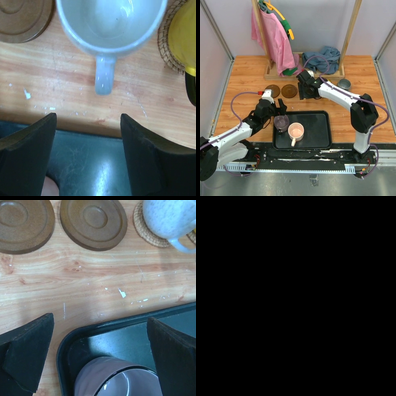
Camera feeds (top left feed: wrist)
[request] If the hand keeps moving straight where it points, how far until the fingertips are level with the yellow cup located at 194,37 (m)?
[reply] Approx. 0.042 m
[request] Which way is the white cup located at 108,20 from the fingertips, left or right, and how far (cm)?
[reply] Right: 2.3 cm
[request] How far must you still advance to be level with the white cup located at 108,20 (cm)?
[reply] Approx. 11.4 cm
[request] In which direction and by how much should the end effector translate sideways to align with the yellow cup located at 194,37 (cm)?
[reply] Right: 9.0 cm
